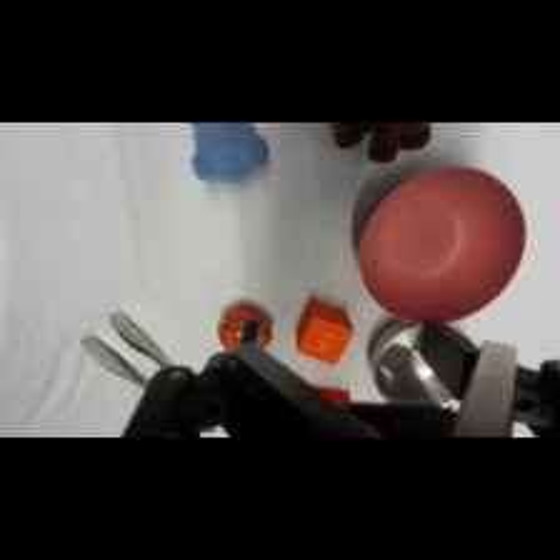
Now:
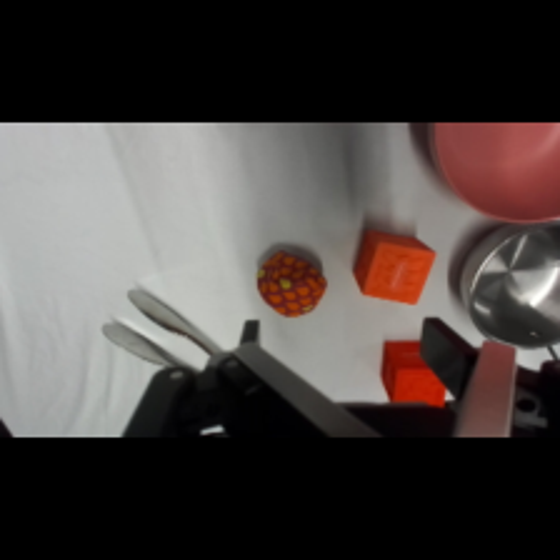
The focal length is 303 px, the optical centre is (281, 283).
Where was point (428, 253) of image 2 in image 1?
[348, 330]
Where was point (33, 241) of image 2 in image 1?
[37, 259]
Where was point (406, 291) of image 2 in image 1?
[329, 354]
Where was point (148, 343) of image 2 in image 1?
[118, 358]
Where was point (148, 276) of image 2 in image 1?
[130, 304]
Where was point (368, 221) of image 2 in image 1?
[313, 294]
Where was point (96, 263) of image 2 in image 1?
[87, 286]
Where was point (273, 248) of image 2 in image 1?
[237, 302]
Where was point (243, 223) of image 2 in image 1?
[216, 278]
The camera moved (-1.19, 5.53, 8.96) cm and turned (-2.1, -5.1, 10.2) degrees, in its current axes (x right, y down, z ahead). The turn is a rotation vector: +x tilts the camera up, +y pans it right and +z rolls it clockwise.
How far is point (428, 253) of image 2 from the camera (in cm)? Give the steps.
Match in image 1: (348, 330)
Lens distortion: small
Without the rotation = (348, 330) rotated by (2.1, 5.1, -10.2) degrees = (383, 305)
Parallax in y = 305 - 253 = 52 px
Pixels from centre = 305 - 283 = 22 px
Depth = (focal length * move down - pixels from centre * move ahead) / parallax = (303 * 5.53 - 22 * 8.96) / 52 = (1675.59 - 197.12) / 52 = 1478.47 / 52 = 28.4 cm
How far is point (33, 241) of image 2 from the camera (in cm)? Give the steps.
Match in image 1: (37, 259)
Lens distortion: small
Without the rotation = (37, 259) rotated by (2.1, 5.1, -10.2) degrees = (77, 288)
Parallax in y = 288 - 241 = 47 px
Pixels from centre = 288 - 283 = 5 px
Depth = (focal length * move down - pixels from centre * move ahead) / parallax = (303 * 5.53 - 5 * 8.96) / 47 = (1675.59 - 44.8) / 47 = 1630.79 / 47 = 34.7 cm
